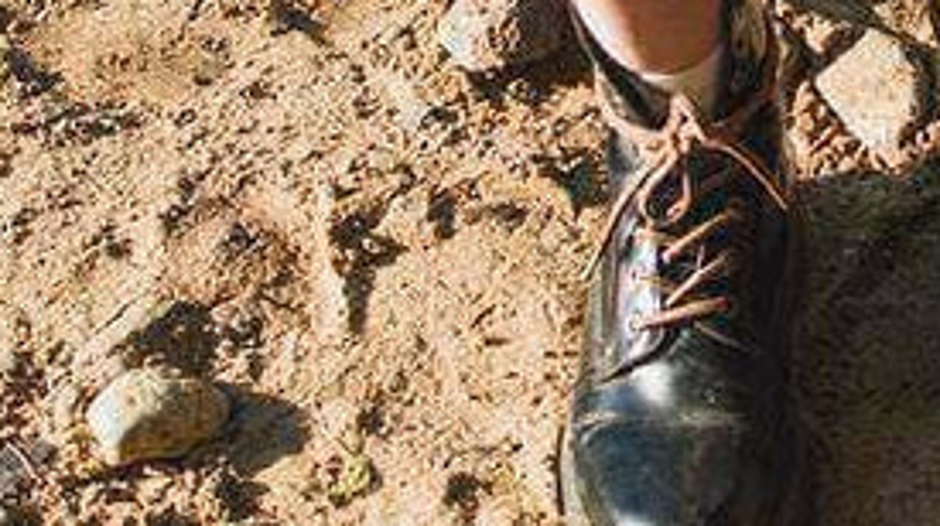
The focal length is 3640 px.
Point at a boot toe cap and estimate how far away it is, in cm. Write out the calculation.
Pixel: (675, 493)
Opposite edges: (569, 473), (781, 507)
Size in the image = √((781 - 569)² + (507 - 473)²) = 215 px
Actual size ≈ 9.5 cm
Depth = focal length · actual size / size in the image = 3640 · 9.5 / 215 = 160.8 cm
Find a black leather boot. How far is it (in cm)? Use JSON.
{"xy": [692, 343], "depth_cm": 166.1}
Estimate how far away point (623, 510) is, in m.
1.617
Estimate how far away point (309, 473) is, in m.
1.720
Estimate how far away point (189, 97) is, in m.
1.921
